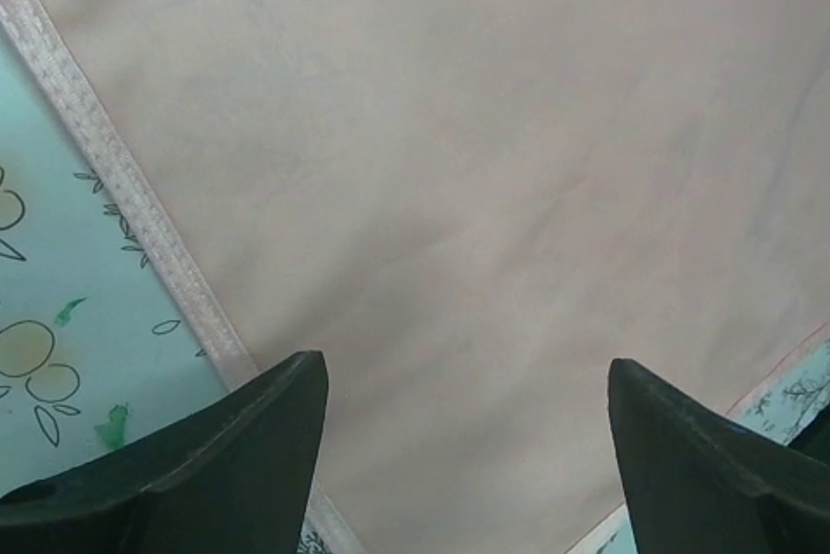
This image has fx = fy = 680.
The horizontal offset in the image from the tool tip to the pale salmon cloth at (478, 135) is 3 mm right.
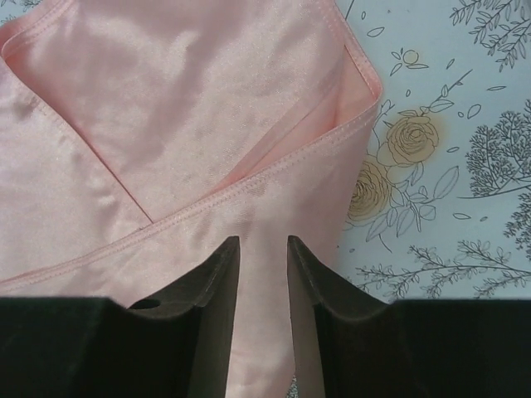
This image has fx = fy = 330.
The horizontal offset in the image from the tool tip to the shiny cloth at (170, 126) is 59 mm left.
